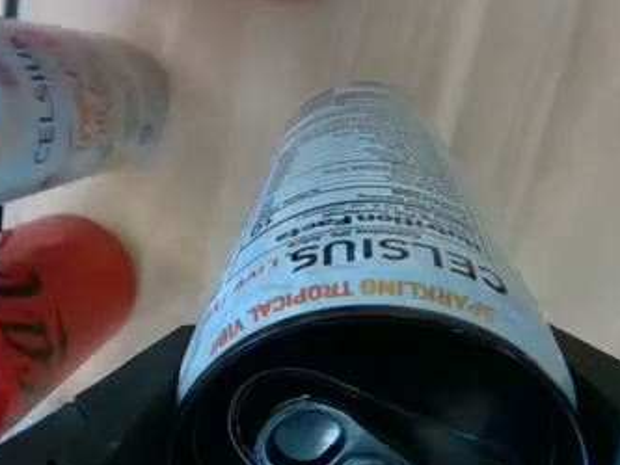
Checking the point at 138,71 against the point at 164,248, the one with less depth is the point at 138,71.
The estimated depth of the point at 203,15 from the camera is 25.4 cm.
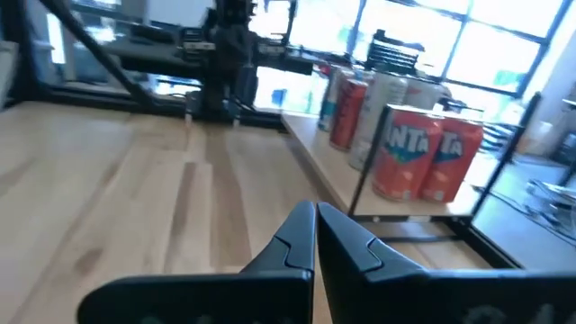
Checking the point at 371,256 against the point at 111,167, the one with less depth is the point at 371,256.
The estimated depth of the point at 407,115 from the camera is 36.2 cm.
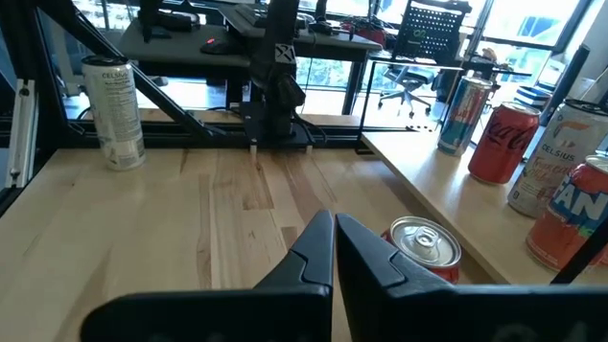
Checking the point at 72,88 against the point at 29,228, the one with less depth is the point at 29,228.
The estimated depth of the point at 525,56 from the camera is 421.8 cm.
